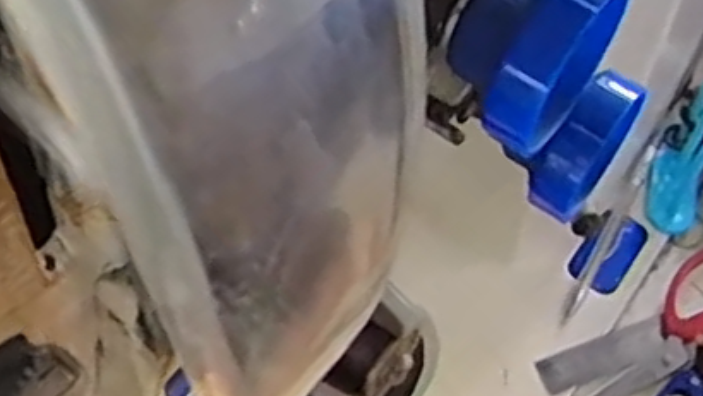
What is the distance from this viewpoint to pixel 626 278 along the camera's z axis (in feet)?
1.733

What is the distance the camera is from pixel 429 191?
1.729ft

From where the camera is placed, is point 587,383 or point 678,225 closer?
point 587,383

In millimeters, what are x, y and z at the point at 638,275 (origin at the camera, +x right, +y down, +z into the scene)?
(159, 43, 530)

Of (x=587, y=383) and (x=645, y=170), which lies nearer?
(x=587, y=383)

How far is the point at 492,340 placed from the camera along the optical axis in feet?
1.650

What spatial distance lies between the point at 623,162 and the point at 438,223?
12.4cm

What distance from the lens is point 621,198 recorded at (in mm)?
561

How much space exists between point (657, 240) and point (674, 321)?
6.0cm

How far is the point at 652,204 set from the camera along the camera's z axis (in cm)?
55.7

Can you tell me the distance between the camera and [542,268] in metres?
0.529

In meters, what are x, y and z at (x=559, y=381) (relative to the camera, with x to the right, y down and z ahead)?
(0.106, 0.093, 0.491)

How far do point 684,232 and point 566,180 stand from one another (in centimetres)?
45.0

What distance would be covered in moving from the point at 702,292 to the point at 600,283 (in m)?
0.057

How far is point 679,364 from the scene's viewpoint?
0.489 m

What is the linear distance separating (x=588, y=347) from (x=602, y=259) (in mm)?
55

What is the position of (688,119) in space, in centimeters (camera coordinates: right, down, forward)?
(20.2, -4.7, 56.8)

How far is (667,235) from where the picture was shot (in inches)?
21.73

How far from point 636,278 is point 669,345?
0.045m

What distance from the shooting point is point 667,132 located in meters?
0.585
